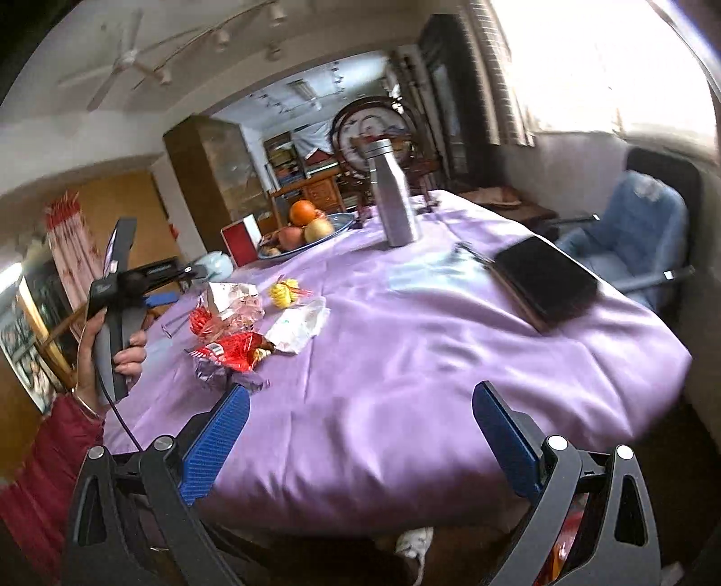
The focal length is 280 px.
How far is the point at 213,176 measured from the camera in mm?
2233

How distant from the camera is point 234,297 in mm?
412

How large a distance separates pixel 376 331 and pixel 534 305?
0.17m

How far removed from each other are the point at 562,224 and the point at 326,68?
3.55 meters

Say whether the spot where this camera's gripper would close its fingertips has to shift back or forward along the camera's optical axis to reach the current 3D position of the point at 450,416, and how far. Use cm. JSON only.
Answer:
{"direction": "forward", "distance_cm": 5.1}

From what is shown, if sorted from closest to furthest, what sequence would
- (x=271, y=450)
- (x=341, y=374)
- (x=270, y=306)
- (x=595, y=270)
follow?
(x=271, y=450) → (x=341, y=374) → (x=270, y=306) → (x=595, y=270)

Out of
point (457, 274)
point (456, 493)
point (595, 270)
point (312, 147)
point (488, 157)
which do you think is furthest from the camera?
point (312, 147)

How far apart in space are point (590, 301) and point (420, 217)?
20.14 inches

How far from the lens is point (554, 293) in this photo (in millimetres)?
236

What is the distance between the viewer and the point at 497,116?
1.05 meters

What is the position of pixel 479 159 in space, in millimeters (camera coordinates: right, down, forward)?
(784, -980, 1560)

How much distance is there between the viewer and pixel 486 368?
0.21m

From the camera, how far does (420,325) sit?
296mm

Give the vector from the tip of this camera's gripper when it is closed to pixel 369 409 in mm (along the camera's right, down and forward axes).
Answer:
(4, 46, 82)

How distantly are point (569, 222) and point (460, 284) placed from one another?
0.83m

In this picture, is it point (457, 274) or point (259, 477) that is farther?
point (457, 274)

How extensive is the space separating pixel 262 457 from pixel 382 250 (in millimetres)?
438

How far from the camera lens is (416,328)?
29.5 centimetres

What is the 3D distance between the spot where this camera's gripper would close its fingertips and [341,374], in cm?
13.9

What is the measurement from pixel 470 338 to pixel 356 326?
0.453ft

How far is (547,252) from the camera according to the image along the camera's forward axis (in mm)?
290

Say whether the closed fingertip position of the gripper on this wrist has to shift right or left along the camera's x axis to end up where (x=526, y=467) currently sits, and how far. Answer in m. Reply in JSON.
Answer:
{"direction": "right", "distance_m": 0.050}

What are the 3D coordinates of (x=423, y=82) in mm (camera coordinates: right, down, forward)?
(540, -1966, 1810)

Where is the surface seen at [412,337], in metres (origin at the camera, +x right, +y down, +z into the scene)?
(0.052, 0.033, 0.283)

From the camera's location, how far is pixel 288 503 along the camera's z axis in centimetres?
16.1

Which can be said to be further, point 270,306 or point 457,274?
point 270,306

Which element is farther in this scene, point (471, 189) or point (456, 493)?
point (471, 189)
